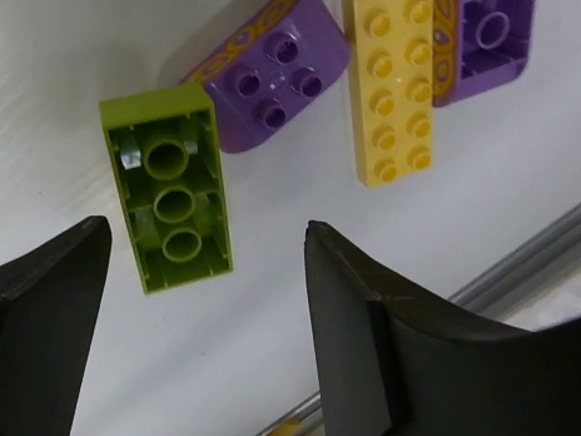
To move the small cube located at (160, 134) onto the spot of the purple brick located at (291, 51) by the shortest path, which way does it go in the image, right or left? Right
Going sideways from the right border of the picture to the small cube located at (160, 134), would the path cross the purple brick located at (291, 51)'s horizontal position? Yes
